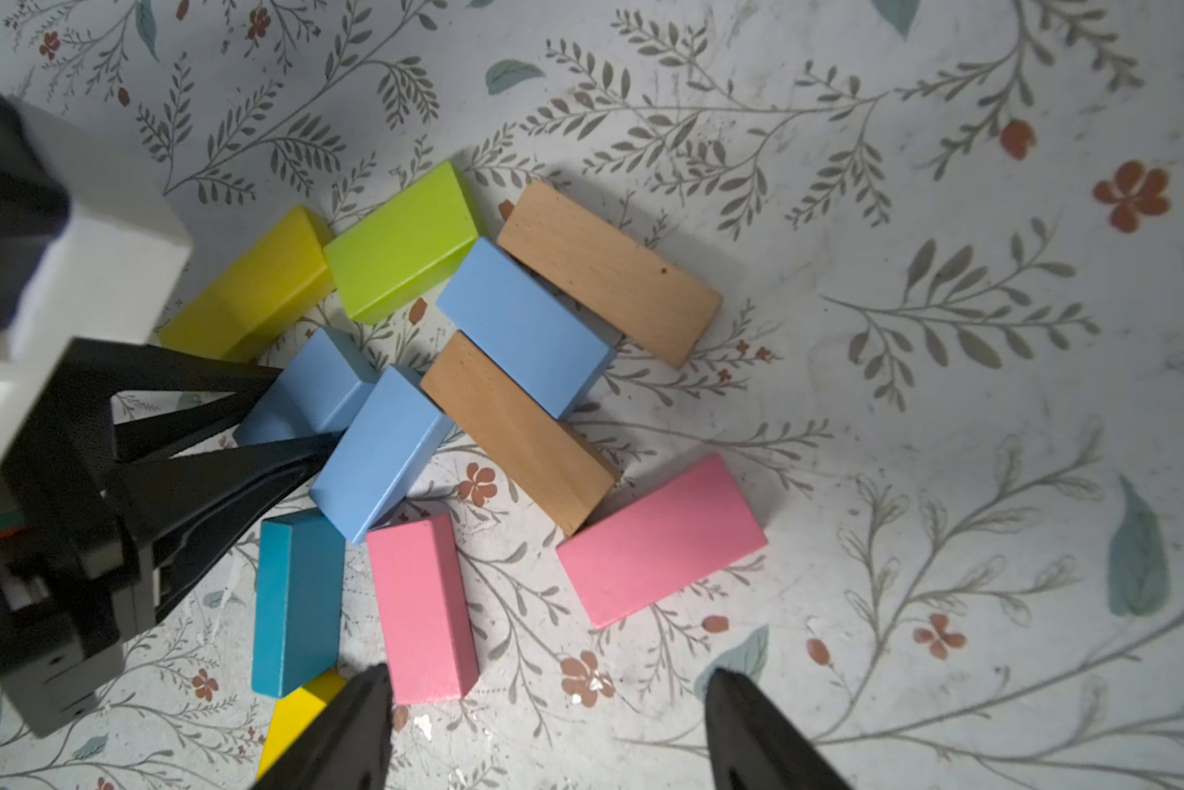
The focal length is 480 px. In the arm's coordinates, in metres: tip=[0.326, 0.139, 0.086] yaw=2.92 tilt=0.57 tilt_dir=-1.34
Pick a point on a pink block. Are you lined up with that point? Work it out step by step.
Pink block: pixel (669, 540)
Where the gripper would land: (611, 600)
Error right in the image ≈ 0.018 m
Error up in the image ≈ 0.019 m
Image right, in the arm's axes = (cos(yaw), sin(yaw)) = (cos(2.92), sin(2.92)) = (-0.976, 0.220)
Image up, in the arm's axes = (-sin(yaw), cos(yaw)) = (-0.220, -0.976)
Move = error right × image right + error up × image up = 0.018 × (-0.976, 0.220) + 0.019 × (-0.220, -0.976) = (-0.022, -0.015) m
Target = tip + move = (0.326, 0.139) + (-0.022, -0.015) = (0.304, 0.124) m
Distance to move = √((-0.022)² + (-0.015)²) = 0.027 m
Lined up (within 0.02 m)? 0.027 ≥ 0.02, so no
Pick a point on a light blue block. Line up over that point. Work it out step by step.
Light blue block: pixel (396, 433)
Where the gripper would land: (611, 600)
Error right in the image ≈ -0.080 m
Error up in the image ≈ 0.051 m
Image right, in the arm's axes = (cos(yaw), sin(yaw)) = (cos(2.92), sin(2.92)) = (-0.976, 0.220)
Image up, in the arm's axes = (-sin(yaw), cos(yaw)) = (-0.220, -0.976)
Move = error right × image right + error up × image up = -0.080 × (-0.976, 0.220) + 0.051 × (-0.220, -0.976) = (0.067, -0.067) m
Target = tip + move = (0.326, 0.139) + (0.067, -0.067) = (0.393, 0.072) m
Distance to move = √(0.067² + (-0.067)²) = 0.095 m
Lined up already (within 0.02 m)? 0.095 ≥ 0.02, so no
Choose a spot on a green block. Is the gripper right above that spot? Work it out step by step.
Green block: pixel (400, 253)
Where the gripper would land: (611, 600)
Error right in the image ≈ -0.079 m
Error up in the image ≈ 0.113 m
Image right, in the arm's axes = (cos(yaw), sin(yaw)) = (cos(2.92), sin(2.92)) = (-0.976, 0.220)
Image up, in the arm's axes = (-sin(yaw), cos(yaw)) = (-0.220, -0.976)
Move = error right × image right + error up × image up = -0.079 × (-0.976, 0.220) + 0.113 × (-0.220, -0.976) = (0.052, -0.128) m
Target = tip + move = (0.326, 0.139) + (0.052, -0.128) = (0.378, 0.011) m
Distance to move = √(0.052² + (-0.128)²) = 0.138 m
Lined up (within 0.02 m)? 0.138 ≥ 0.02, so no
